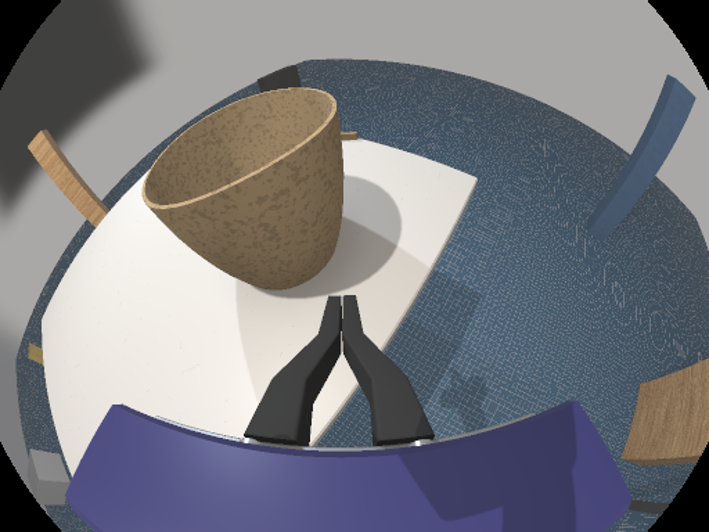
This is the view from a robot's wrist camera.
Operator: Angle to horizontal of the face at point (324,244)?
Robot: 78°
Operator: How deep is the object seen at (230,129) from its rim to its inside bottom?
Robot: 142mm
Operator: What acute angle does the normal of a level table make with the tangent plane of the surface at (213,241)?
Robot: 3°
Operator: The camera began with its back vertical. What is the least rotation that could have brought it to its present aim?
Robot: 58°
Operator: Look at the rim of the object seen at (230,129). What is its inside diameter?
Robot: 159mm
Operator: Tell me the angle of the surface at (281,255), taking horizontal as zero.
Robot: 82°
